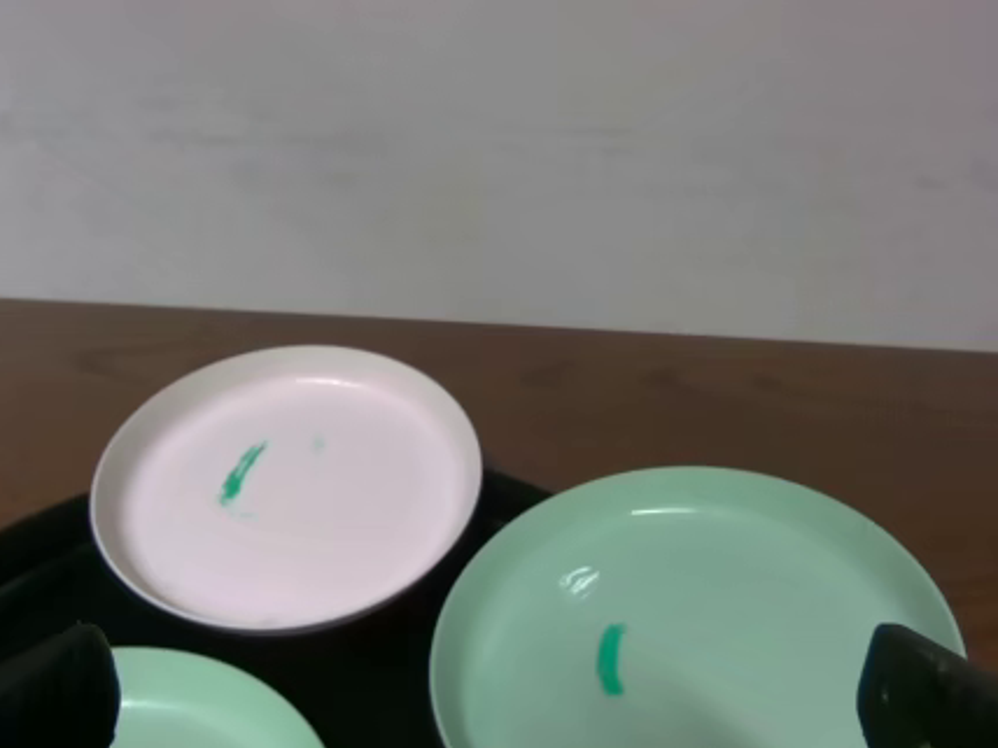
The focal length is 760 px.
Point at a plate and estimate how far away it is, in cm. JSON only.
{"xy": [283, 499], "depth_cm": 36.7}
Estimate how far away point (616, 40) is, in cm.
50.8
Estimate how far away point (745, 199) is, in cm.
54.9
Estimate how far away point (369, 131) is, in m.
0.55
